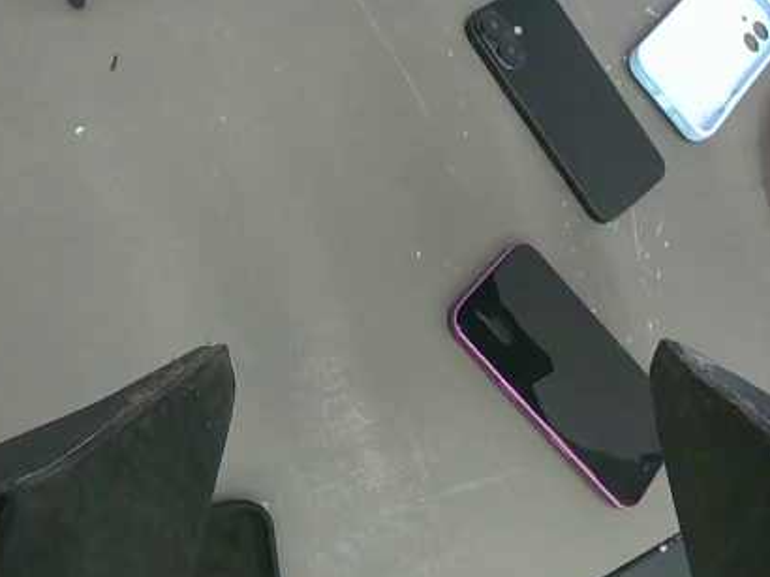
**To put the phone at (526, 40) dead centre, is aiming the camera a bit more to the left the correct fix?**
no

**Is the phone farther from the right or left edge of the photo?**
left

